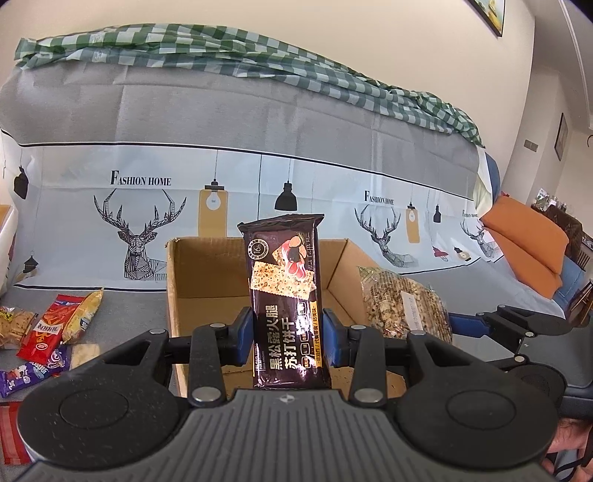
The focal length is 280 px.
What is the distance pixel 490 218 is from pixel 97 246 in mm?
1486

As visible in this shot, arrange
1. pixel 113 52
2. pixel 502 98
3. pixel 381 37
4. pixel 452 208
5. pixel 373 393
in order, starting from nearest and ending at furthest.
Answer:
pixel 373 393
pixel 113 52
pixel 381 37
pixel 452 208
pixel 502 98

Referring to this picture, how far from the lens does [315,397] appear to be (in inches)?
2.40

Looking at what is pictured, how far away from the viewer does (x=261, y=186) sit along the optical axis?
59.9 centimetres

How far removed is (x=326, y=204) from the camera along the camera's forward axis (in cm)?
68.4

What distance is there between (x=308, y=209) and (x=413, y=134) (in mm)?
474

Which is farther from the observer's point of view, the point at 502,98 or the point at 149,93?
the point at 502,98

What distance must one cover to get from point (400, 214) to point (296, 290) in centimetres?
76.4

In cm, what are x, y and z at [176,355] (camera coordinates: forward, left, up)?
(9.0, 4.2, -3.9)

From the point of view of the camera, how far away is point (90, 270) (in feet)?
1.294

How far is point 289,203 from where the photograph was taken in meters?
0.637

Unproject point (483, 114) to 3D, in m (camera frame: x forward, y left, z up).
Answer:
(1.114, -1.077, 0.743)

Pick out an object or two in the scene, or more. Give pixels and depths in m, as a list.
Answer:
- open cardboard box (193,282): 0.371 m
- printed cover (148,208): 0.499 m
- dark brown soda cracker packet (284,297): 0.148 m
- green checked cloth (259,48): 0.521 m

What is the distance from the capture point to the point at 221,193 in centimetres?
56.1

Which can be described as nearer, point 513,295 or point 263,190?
point 263,190

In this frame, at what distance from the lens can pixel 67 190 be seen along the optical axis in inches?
16.17

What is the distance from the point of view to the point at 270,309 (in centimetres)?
14.7

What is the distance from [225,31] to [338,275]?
2.235ft
